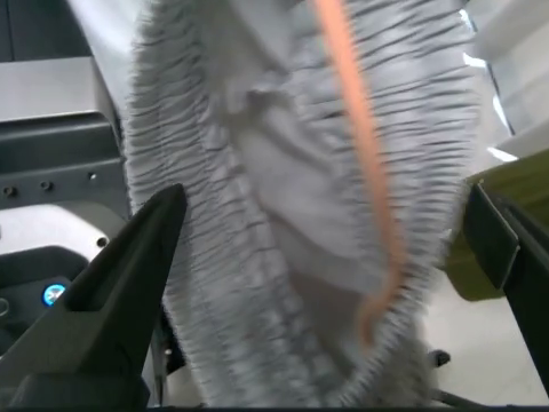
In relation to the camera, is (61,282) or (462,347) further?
(462,347)

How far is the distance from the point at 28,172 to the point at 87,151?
0.048 metres

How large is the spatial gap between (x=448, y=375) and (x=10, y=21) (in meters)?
1.257

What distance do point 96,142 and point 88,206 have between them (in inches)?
2.10

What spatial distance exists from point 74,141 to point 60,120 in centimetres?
1.8

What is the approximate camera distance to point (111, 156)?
0.316 meters

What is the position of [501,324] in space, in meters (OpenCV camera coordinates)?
(0.749, 0.391, 1.161)

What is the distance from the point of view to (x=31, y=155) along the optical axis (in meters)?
0.304

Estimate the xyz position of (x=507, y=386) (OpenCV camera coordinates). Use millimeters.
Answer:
(738, 572, 1109)

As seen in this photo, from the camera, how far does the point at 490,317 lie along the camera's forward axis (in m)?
1.157

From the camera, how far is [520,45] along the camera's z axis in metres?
1.262

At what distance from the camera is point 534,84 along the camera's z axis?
1224 millimetres

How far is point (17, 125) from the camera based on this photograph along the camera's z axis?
293 mm

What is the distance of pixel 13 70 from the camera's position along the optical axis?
0.296 m

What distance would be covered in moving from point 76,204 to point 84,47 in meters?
0.129

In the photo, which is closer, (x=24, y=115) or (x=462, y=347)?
(x=24, y=115)

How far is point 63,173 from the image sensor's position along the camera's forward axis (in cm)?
31.1

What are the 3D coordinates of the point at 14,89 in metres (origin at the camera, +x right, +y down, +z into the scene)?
(-0.198, -0.089, 0.293)

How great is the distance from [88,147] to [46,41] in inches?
3.54

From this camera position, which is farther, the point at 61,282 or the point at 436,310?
the point at 436,310

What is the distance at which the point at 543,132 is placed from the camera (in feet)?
3.843
